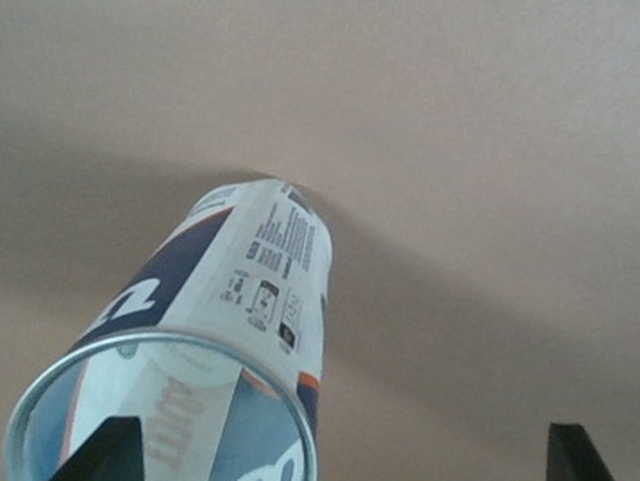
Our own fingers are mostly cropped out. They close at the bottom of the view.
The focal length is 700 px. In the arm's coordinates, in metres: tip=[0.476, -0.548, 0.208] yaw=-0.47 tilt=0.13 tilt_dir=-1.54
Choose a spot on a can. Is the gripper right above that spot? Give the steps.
Can: at (208, 345)
Spot straight below the gripper: (344, 235)
Gap right in the image ≈ -0.037 m
Gap up in the image ≈ 0.018 m, after correcting for the viewing angle (in raw pixels, the point is below the landing spot)
Image right, in the arm's axes = (cos(yaw), sin(yaw)) = (cos(-0.47), sin(-0.47)) = (0.892, -0.453)
Image up, in the arm's axes = (-sin(yaw), cos(yaw)) = (0.453, 0.892)
Move = gap right × image right + gap up × image up = -0.037 × (0.892, -0.453) + 0.018 × (0.453, 0.892) = (-0.025, 0.033) m
Goal = tip + move = (0.476, -0.548) + (-0.025, 0.033) = (0.451, -0.515) m
Distance to move = √((-0.025)² + 0.033²) = 0.041 m
Lined up (within 0.02 m)? 0.041 ≥ 0.02, so no
